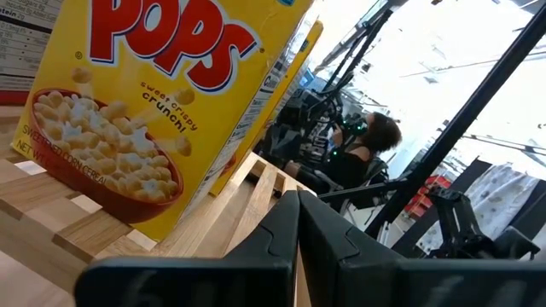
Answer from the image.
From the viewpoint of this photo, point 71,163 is 13.2 centimeters away.
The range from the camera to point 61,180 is 13.4 centimeters.
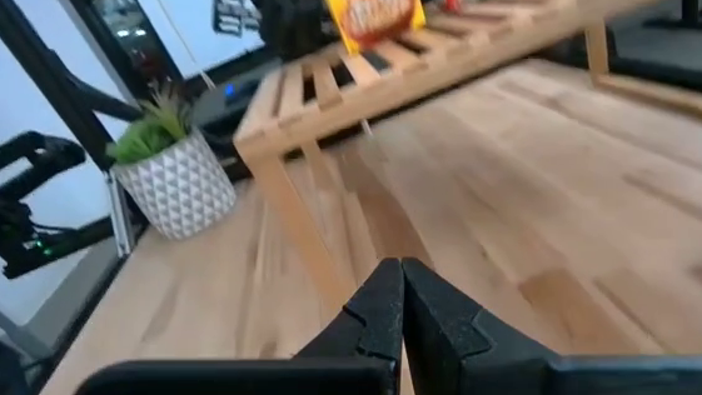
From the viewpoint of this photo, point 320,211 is 50.5 centimeters away.
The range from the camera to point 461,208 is 39.8 centimeters.
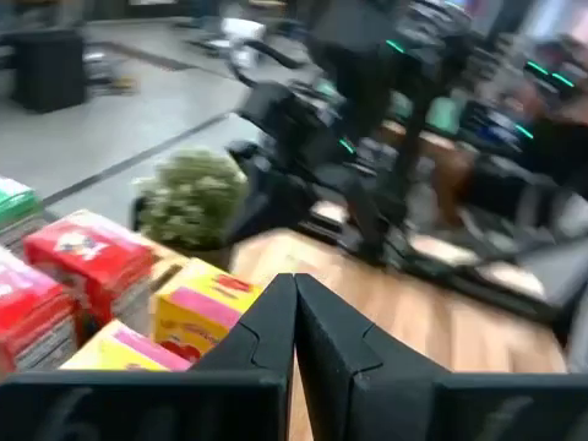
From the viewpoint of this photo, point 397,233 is 82.5 centimeters away.
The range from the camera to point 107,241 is 22.9 centimeters.
